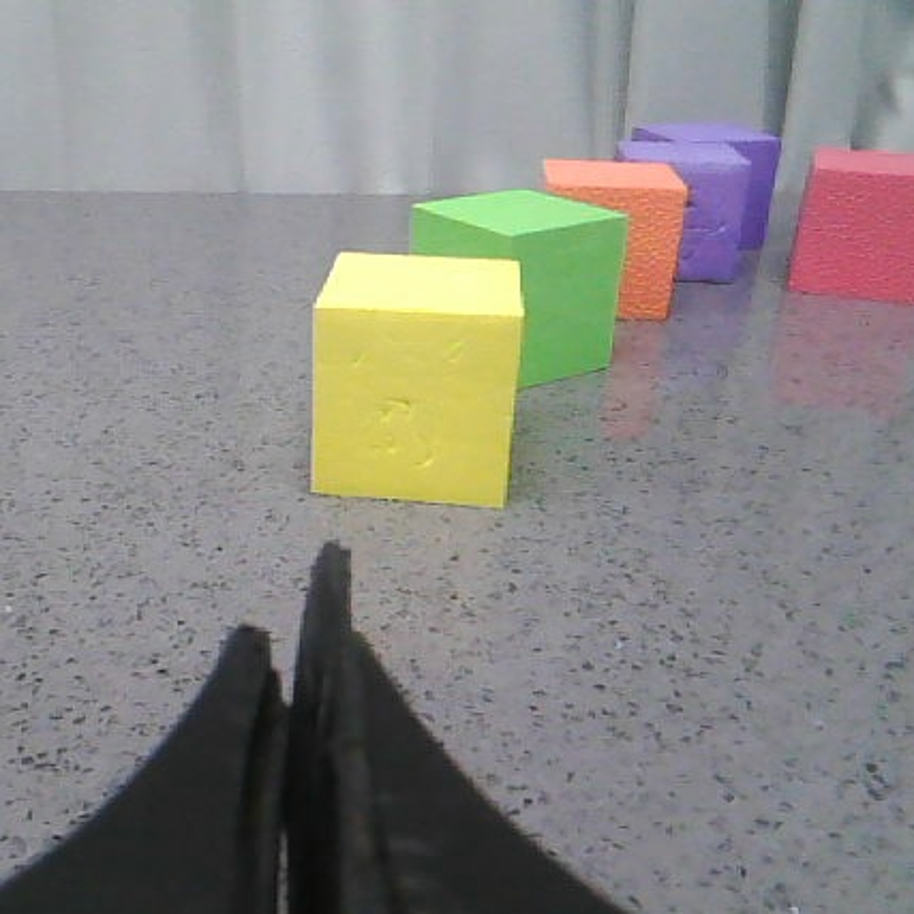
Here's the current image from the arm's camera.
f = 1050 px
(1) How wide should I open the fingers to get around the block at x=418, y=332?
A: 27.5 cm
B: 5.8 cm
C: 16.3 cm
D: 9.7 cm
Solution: B
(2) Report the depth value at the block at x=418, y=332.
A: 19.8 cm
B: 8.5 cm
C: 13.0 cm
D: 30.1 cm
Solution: D
